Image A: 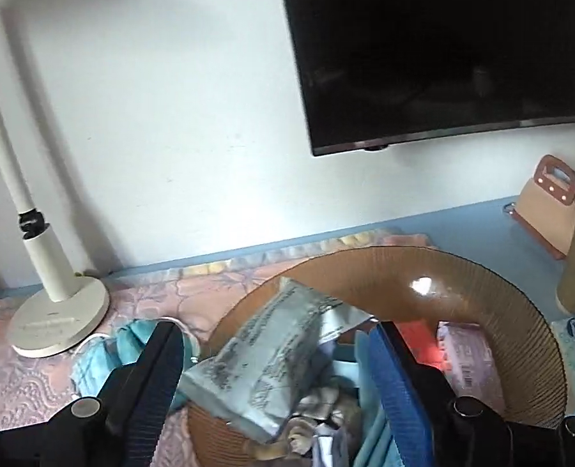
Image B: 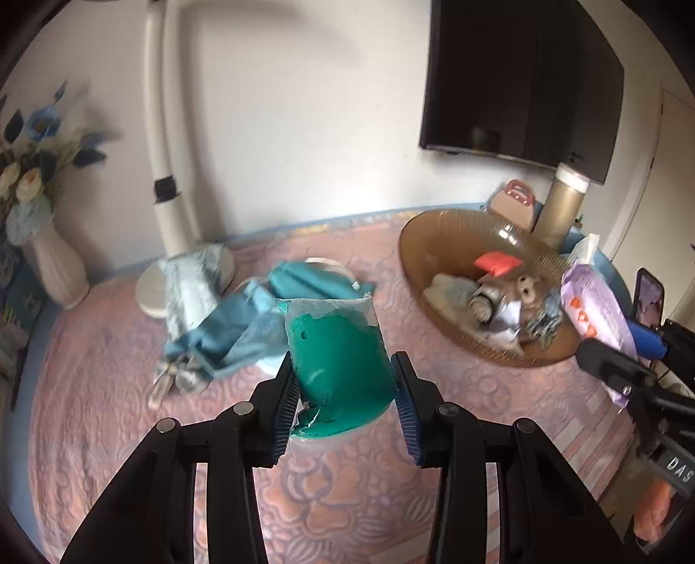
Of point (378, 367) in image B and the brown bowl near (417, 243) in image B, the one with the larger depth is the brown bowl near (417, 243) in image B.
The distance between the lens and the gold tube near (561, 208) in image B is 34.0cm.
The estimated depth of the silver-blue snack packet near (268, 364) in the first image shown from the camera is 24.8cm.
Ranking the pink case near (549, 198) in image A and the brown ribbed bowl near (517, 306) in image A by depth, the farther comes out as the pink case.
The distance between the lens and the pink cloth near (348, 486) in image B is 17.1cm.
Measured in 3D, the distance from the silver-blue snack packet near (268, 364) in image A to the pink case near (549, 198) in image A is 38.1cm.
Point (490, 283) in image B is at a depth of 27.9cm.
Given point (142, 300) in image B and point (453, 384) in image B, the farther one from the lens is point (142, 300) in image B.
